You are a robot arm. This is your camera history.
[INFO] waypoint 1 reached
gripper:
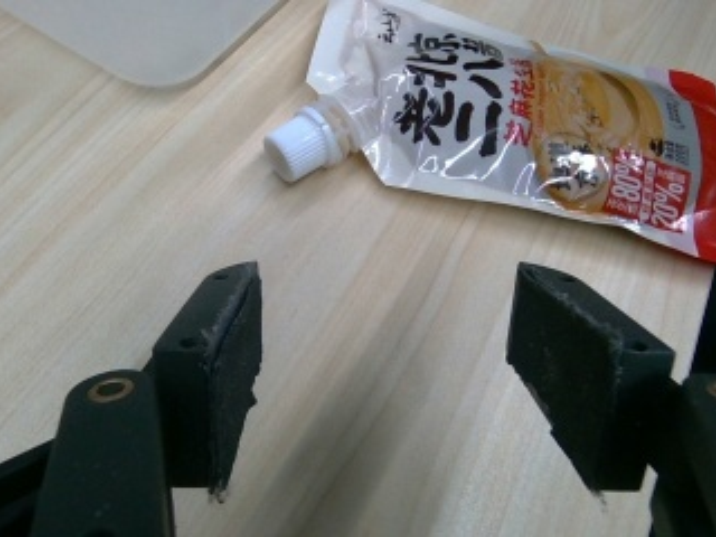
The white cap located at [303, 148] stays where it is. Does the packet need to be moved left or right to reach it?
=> Left.
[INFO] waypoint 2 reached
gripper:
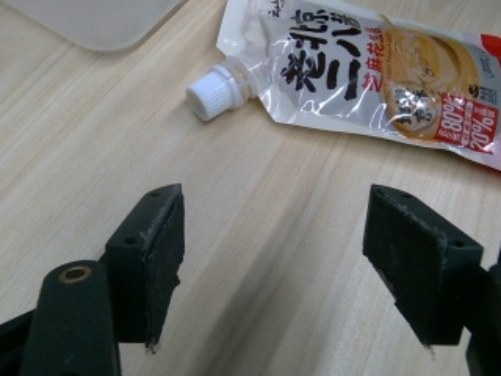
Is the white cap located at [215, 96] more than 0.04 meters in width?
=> No.
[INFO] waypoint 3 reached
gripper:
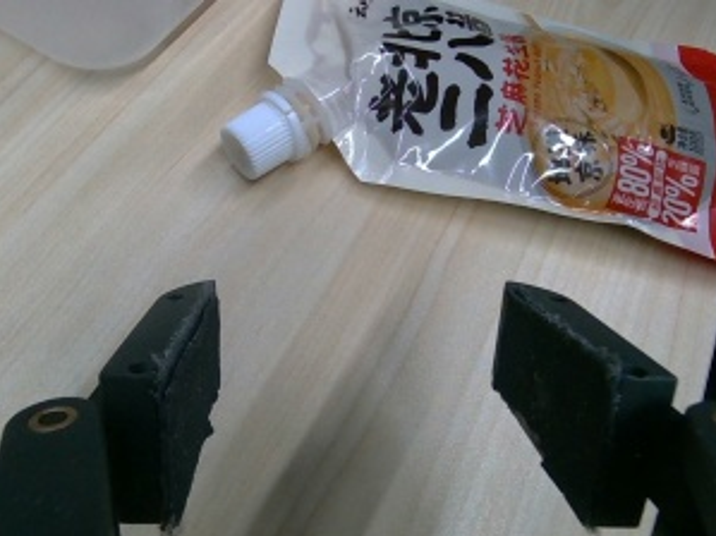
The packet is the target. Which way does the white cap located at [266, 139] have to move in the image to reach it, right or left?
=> Right.
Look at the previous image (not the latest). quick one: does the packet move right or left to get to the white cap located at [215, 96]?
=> Left.
